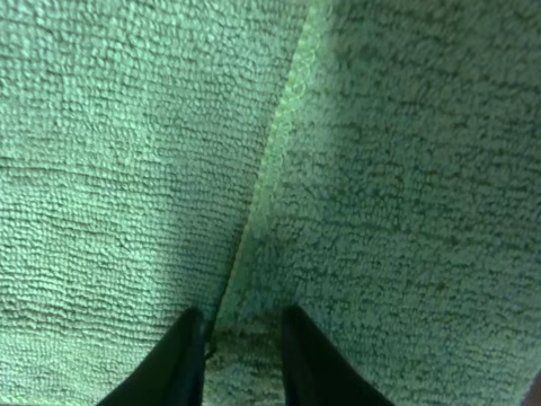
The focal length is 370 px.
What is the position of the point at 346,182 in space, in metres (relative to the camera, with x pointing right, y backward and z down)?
(0.016, -0.082, -0.005)

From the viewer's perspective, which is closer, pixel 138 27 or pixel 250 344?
pixel 138 27

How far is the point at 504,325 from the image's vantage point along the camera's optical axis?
10.8 centimetres

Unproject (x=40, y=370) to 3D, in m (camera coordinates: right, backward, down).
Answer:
(-0.063, -0.095, 0.046)

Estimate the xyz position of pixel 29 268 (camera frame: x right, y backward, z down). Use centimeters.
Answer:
(-5.9, -8.5, 1.6)

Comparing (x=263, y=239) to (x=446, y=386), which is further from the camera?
(x=446, y=386)

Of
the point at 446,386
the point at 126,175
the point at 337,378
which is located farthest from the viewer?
the point at 446,386

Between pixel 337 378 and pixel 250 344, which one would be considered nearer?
pixel 337 378

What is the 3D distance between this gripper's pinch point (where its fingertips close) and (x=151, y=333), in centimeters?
2.3

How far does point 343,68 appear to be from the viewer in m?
0.07

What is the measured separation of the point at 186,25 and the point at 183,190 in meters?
0.04

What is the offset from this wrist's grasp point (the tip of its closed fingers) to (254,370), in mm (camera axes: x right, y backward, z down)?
(4, -3, 10)

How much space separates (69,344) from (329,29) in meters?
0.10

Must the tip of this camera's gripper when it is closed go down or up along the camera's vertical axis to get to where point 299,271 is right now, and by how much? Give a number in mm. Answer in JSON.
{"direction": "up", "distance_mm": 18}

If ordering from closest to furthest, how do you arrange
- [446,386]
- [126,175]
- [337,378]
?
[337,378] → [126,175] → [446,386]

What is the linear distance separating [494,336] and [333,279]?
54mm

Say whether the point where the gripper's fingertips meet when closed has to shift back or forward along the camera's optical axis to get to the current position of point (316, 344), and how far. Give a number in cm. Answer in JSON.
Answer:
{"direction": "back", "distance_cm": 2.2}

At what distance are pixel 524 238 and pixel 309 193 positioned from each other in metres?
0.06

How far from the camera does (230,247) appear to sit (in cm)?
8.7

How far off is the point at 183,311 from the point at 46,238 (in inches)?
1.48

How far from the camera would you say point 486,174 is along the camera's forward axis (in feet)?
0.29

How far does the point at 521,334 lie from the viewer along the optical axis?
0.11 metres

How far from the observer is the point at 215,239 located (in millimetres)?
86

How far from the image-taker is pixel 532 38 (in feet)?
0.25

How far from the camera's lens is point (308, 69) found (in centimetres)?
7.3

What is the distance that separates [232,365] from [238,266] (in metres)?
0.03

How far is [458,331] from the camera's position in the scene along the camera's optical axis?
105mm
